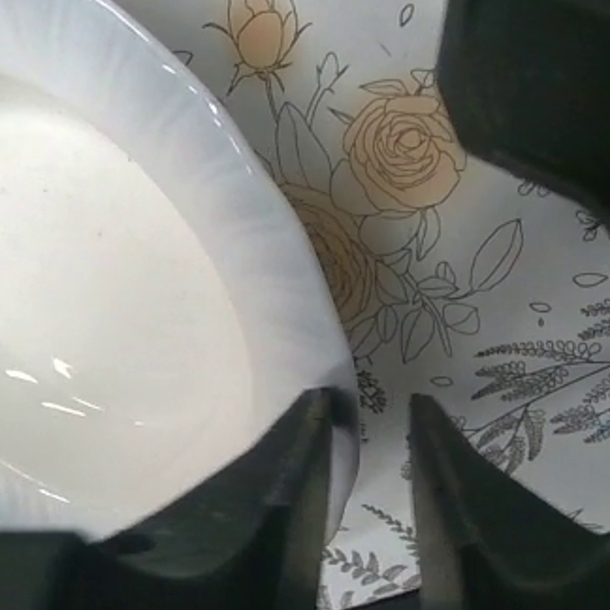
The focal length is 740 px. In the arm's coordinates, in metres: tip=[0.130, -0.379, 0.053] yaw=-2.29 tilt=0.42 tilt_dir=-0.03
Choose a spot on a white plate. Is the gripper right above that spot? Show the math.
White plate: at (34, 277)
Where the gripper would land: (412, 315)
Gap right in the picture ≈ -0.106 m
Gap up in the picture ≈ -0.004 m
Picture right, in the arm's axes = (cos(yaw), sin(yaw)) = (cos(-2.29), sin(-2.29)) = (-0.659, -0.752)
Picture up, in the arm's axes = (-sin(yaw), cos(yaw)) = (0.752, -0.659)
Move = gap right × picture right + gap up × picture up = -0.106 × (-0.659, -0.752) + (-0.004) × (0.752, -0.659) = (0.067, 0.082) m
Goal = tip + move = (0.130, -0.379) + (0.067, 0.082) = (0.197, -0.297) m
Distance to move = √(0.067² + 0.082²) = 0.106 m
Lined up (within 0.02 m)? 0.106 ≥ 0.02, so no
